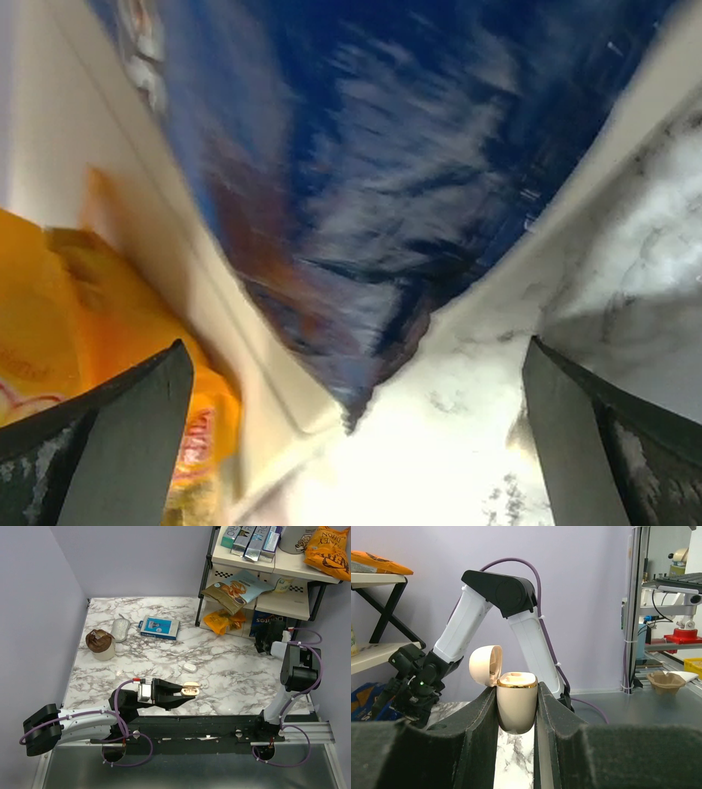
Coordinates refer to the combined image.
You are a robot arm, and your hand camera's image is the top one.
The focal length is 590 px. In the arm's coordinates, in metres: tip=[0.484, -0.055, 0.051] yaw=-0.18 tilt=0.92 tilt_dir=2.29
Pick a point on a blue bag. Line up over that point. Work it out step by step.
Blue bag: pixel (392, 147)
Going straight down, the gripper lands at: (356, 362)
Gap right in the picture ≈ 0.049 m
Gap up in the picture ≈ 0.061 m
Picture right, in the arm's axes = (cos(yaw), sin(yaw)) = (cos(-0.18), sin(-0.18)) = (0.984, -0.179)
Picture up, in the arm's axes = (-sin(yaw), cos(yaw)) = (0.179, 0.984)
Move = gap right * picture right + gap up * picture up = 0.049 * (0.984, -0.179) + 0.061 * (0.179, 0.984) = (0.059, 0.051) m
Target = tip + move = (0.484, -0.055) + (0.059, 0.051) = (0.543, -0.004) m
Length of the move = sqrt(0.059^2 + 0.051^2) = 0.078 m
Lined up already (within 0.02 m)? 0.078 >= 0.02, so no
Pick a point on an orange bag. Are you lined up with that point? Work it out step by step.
Orange bag: pixel (2, 357)
Going straight down, the gripper lands at: (356, 362)
Gap right in the picture ≈ -0.138 m
Gap up in the picture ≈ -0.029 m
Picture right, in the arm's axes = (cos(yaw), sin(yaw)) = (cos(-0.18), sin(-0.18)) = (0.984, -0.179)
Picture up, in the arm's axes = (-sin(yaw), cos(yaw)) = (0.179, 0.984)
Move = gap right * picture right + gap up * picture up = -0.138 * (0.984, -0.179) + (-0.029) * (0.179, 0.984) = (-0.141, -0.004) m
Target = tip + move = (0.484, -0.055) + (-0.141, -0.004) = (0.343, -0.059) m
Length of the move = sqrt((-0.141)^2 + (-0.004)^2) = 0.141 m
Lined up (within 0.02 m)? 0.141 >= 0.02, so no
